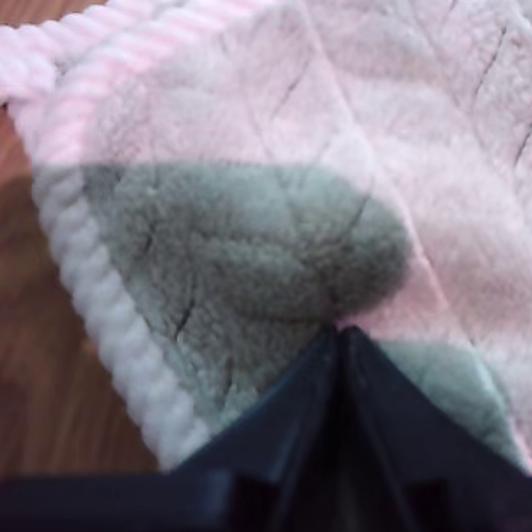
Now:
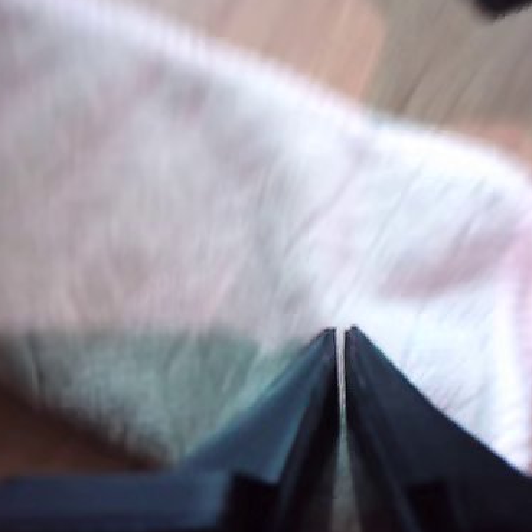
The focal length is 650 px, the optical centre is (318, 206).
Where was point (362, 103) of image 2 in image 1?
out of view
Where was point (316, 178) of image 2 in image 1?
out of view
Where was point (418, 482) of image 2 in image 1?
on the gripper
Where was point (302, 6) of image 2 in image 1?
out of view
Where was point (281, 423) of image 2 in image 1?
on the gripper
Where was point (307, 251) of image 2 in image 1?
out of view
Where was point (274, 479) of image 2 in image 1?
on the gripper
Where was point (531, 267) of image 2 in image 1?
out of view
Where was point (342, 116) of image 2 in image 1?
out of view
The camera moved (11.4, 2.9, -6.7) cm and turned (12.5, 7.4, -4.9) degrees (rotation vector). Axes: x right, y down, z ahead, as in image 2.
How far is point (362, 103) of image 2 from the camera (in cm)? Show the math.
Match in image 1: out of view, so can't triangulate
Estimated depth ≈ 24.0 cm
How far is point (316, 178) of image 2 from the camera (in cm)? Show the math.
Match in image 1: out of view, so can't triangulate
Estimated depth ≈ 22.0 cm
